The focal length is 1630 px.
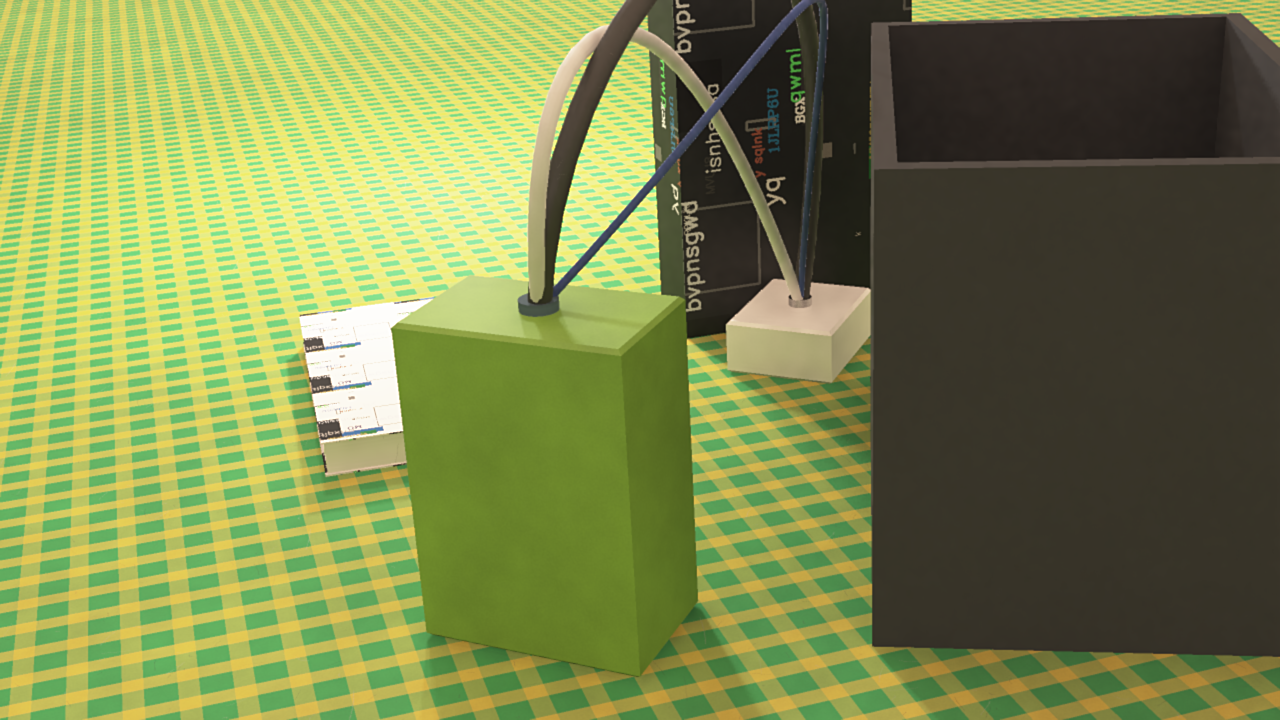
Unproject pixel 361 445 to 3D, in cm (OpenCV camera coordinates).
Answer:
(-15.7, 4.8, 91.6)

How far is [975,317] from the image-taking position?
0.661 metres

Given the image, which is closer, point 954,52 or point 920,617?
point 920,617

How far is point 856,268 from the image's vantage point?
3.607 feet

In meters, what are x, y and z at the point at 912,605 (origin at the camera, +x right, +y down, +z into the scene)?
(0.120, 0.108, 0.716)

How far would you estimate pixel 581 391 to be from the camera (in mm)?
667

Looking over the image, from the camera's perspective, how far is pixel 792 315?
101.6 cm

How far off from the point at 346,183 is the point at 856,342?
617 millimetres

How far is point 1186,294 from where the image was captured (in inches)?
25.44

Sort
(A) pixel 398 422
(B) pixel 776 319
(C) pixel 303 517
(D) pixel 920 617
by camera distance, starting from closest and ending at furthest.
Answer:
(D) pixel 920 617, (C) pixel 303 517, (A) pixel 398 422, (B) pixel 776 319

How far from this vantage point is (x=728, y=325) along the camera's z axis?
3.321ft

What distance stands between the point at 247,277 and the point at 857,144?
48.4cm

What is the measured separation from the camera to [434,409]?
70.2cm

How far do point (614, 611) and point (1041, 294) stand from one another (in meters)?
0.224

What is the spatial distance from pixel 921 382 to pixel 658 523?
0.426ft

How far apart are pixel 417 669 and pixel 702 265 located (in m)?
0.417

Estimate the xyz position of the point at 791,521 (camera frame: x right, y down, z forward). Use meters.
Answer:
(0.078, 0.083, 0.839)

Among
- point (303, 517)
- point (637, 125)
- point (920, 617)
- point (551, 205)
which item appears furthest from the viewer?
point (637, 125)

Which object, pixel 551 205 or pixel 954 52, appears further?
pixel 954 52

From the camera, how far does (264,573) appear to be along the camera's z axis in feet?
2.678

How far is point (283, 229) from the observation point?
1.357 meters

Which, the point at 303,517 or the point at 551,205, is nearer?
the point at 551,205

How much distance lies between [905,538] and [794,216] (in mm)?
407
